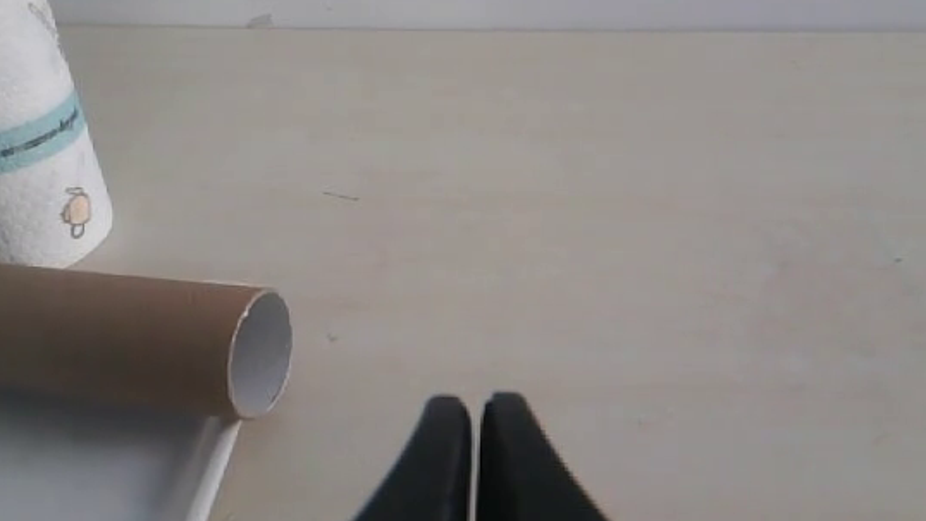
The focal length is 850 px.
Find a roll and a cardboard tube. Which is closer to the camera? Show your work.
Roll: at (21, 191), depth ≈ 39.7 cm
Cardboard tube: at (74, 334), depth ≈ 30.8 cm
Compare the depths: 30.8 < 39.7
Answer: cardboard tube
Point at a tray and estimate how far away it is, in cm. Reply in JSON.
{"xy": [74, 506], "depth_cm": 31.3}
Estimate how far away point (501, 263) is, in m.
0.426
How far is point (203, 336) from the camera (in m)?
0.299
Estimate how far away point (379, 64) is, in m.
0.616
